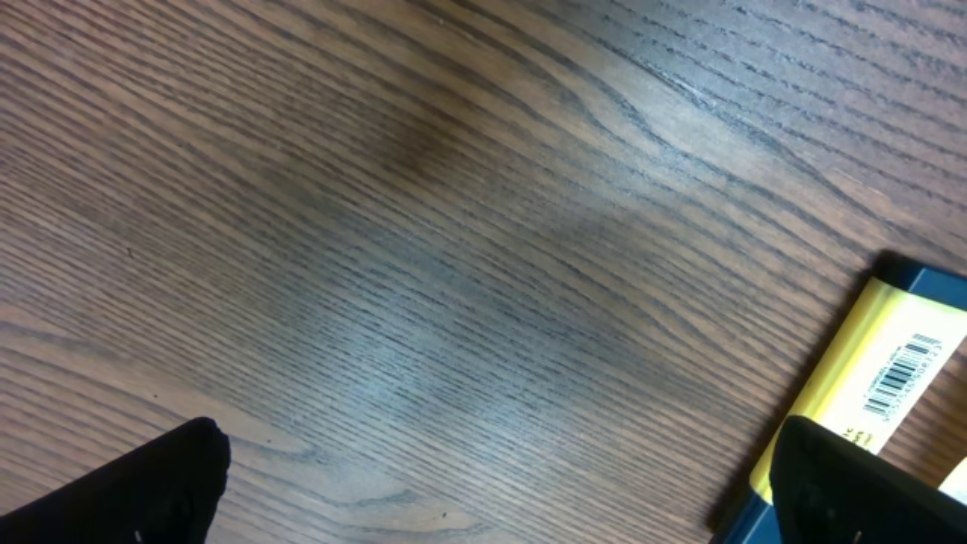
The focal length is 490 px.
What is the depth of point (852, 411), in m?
0.14
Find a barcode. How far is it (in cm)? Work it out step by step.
Position in the image: (904, 370)
Opposite edges: (873, 411), (928, 337)
Size in the image = √((928 − 873)² + (411 − 337)²) = 92 px
Physical size ≈ 2.5 cm
Depth = focal length × physical size ÷ size in the image = 490 × 2.5 ÷ 92 = 13.3 cm
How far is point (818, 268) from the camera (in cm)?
14.0
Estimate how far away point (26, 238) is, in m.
0.16
